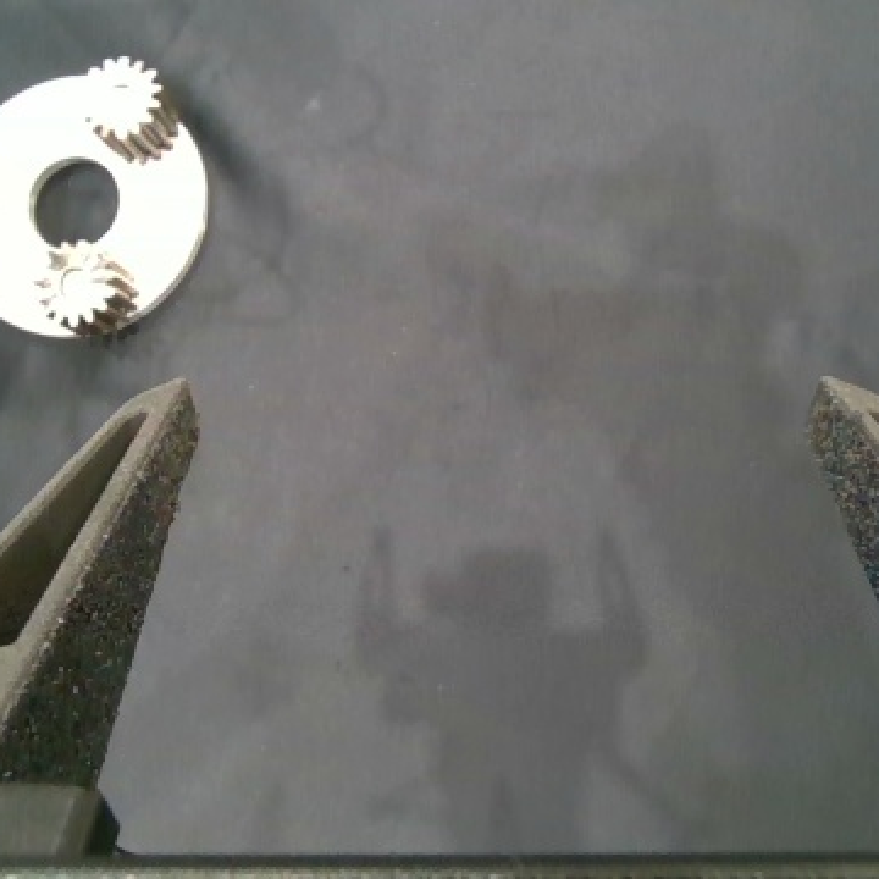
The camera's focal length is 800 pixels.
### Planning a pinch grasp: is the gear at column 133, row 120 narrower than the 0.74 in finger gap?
Nope

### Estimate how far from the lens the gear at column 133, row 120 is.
14.9 in

